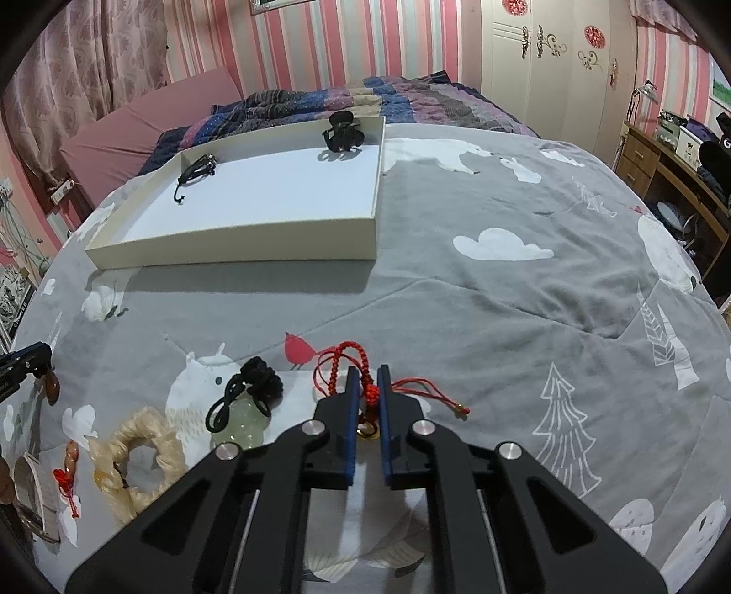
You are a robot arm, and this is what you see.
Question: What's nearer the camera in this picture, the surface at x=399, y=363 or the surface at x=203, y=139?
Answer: The surface at x=399, y=363 is nearer.

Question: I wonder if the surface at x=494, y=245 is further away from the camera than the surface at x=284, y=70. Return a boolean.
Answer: False

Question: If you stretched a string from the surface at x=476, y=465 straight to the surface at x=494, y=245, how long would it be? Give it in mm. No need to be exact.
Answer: Just about 166 millimetres.

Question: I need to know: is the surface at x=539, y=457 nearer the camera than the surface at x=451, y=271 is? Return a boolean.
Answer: True

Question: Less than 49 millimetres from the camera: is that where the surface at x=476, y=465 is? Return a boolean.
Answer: False

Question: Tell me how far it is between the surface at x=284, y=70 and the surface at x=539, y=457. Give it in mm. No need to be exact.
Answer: About 3074 millimetres.

